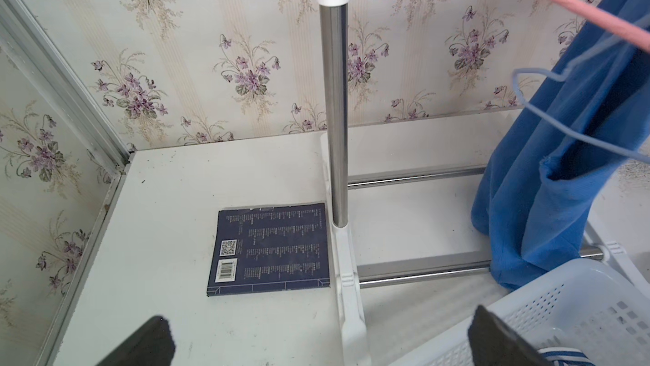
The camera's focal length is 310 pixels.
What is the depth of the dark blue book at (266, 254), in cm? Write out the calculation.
Actual size ≈ 12.8 cm
Opposite edges: (263, 207), (269, 291)
Size in pixels = √((269 - 263)² + (291 - 207)²) = 84 px
Depth = focal length × actual size / size in pixels = 310 × 12.8 / 84 = 47.2 cm
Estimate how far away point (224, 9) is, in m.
0.510
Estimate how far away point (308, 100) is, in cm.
64.6
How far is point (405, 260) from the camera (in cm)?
46.8
